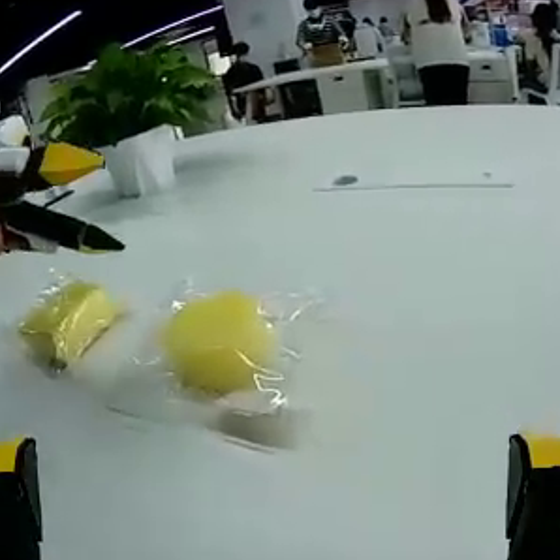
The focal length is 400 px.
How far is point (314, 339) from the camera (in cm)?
30.5
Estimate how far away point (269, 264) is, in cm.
42.2
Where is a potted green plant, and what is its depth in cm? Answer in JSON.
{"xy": [123, 108], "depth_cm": 67.0}
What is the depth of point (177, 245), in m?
0.523
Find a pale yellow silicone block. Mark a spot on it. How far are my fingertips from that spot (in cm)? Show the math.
Where the fingertips would meet: pixel (306, 431), depth ≈ 12.8 cm
Pale yellow silicone block: pixel (218, 341), depth ≈ 26.8 cm
Ahead = object depth - fingertip depth = 26.8 - 12.8 = 14.0 cm
Right of the fingertips ≈ -4.9 cm
Down from the fingertips ≈ -0.6 cm
Total distance = sqrt(ahead^2 + right^2 + down^2) = sqrt(14.0^2 + (-4.9)^2 + (-0.6)^2) = 14.8 cm
